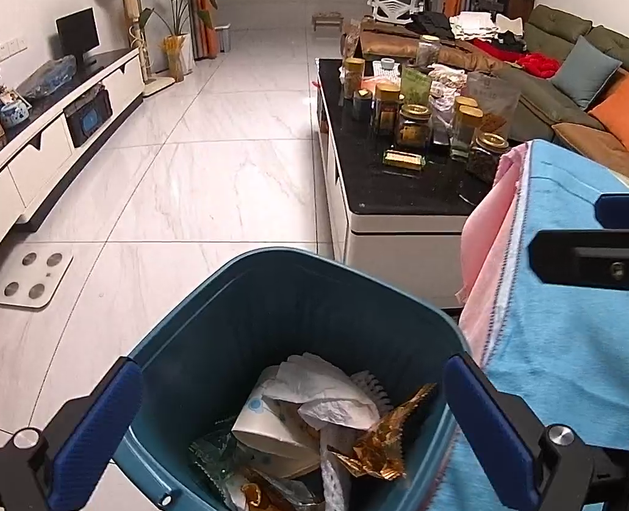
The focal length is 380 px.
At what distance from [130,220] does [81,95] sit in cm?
87.6

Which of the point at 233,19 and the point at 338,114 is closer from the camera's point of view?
the point at 338,114

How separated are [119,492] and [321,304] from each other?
0.732 meters

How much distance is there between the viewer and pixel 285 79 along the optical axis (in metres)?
2.676

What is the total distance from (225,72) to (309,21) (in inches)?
72.38

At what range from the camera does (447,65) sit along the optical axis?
6.437ft

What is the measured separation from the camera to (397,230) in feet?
2.555

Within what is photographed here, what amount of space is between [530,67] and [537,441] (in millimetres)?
2686

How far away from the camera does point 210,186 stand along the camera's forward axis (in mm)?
1535

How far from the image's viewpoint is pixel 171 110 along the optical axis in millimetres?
2217

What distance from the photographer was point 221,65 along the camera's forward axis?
302.0cm

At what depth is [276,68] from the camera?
2.913 meters

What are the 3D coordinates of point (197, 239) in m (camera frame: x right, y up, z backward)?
(-0.412, 0.057, -1.277)

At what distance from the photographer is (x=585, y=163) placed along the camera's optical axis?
0.321 meters

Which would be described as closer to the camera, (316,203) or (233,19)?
(316,203)

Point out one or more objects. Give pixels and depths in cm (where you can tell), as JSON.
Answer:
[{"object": "blue blanket", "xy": [593, 376], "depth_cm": 14.7}, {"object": "gold wrapper", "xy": [382, 443]}, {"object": "teal trash bin", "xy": [191, 345], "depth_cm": 24.4}]

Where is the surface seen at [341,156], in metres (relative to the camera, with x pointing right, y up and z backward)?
(0.071, 0.255, -0.943)

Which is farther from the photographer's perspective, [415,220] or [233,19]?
[233,19]
